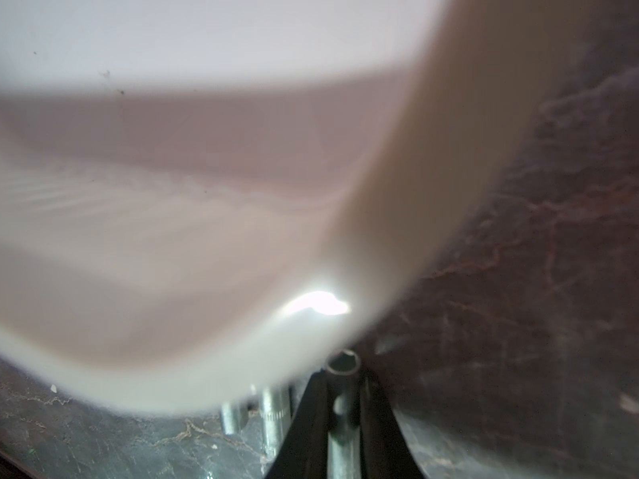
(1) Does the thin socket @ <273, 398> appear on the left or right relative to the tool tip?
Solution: It's left for the thin socket @ <273, 398>.
